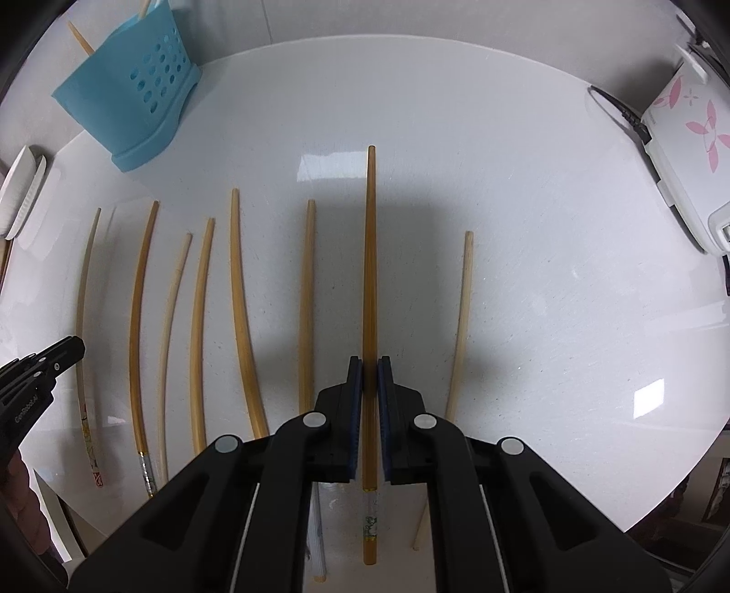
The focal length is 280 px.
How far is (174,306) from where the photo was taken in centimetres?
14.6

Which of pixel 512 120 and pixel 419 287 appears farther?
pixel 512 120

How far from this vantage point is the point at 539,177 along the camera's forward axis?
0.173 m

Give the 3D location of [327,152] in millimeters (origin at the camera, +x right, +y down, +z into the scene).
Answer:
(-30, -99, 173)

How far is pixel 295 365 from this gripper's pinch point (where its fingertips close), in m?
0.042

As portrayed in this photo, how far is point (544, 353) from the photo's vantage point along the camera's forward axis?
142mm

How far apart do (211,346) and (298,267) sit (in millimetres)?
69

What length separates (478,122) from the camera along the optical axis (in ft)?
0.605

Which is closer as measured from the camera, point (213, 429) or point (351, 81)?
point (213, 429)

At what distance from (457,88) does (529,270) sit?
18.0 cm

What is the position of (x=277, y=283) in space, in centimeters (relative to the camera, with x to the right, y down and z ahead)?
(-5.2, -0.8, 15.0)

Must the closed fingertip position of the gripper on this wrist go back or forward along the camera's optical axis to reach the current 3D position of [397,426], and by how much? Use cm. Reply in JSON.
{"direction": "back", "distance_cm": 5.6}

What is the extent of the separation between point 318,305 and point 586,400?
7.10 inches

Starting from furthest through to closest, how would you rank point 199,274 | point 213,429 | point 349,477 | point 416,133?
point 416,133 → point 199,274 → point 213,429 → point 349,477

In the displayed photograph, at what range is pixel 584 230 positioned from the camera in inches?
6.43

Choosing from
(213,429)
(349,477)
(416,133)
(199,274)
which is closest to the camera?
(349,477)

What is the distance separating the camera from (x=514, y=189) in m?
0.169

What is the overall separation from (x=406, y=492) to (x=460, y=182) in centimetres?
19.0

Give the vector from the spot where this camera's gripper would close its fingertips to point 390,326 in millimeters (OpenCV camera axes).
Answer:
(9, -21, 16)

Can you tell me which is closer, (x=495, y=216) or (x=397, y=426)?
(x=397, y=426)

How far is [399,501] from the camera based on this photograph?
0.122 meters

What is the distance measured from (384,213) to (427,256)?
3.6cm

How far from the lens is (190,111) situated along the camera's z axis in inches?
7.57

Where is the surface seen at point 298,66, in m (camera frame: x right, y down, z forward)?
(-0.073, -0.231, 0.203)

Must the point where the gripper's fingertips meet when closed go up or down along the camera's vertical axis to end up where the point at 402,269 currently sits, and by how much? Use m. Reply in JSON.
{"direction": "up", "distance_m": 0.051}

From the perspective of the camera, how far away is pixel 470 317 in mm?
147
